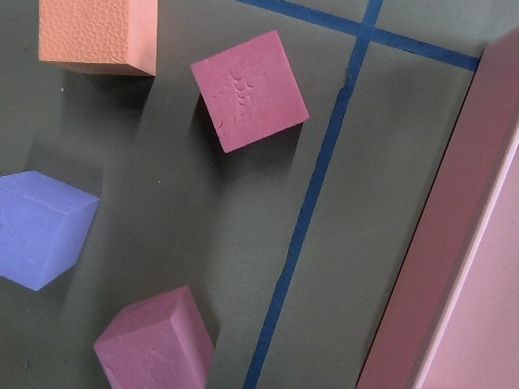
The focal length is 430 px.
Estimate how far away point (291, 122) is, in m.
0.277
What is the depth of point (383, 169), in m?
0.334
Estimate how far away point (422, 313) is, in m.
0.270
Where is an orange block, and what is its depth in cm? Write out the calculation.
Pixel: (97, 11)
Edges: (39, 19), (157, 22)
Size in pixels = √((157 - 39)² + (22 - 19)²) = 118 px
True size ≈ 8.2 cm
Distance = focal length · true size / size in pixels = 430 · 8.2 / 118 = 29.9 cm
